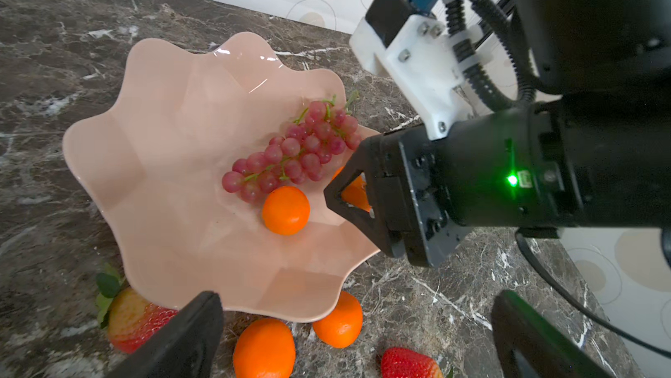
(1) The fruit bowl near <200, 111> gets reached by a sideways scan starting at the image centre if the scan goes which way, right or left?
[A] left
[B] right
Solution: [A] left
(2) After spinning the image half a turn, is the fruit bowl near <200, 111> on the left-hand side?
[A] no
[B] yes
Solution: [A] no
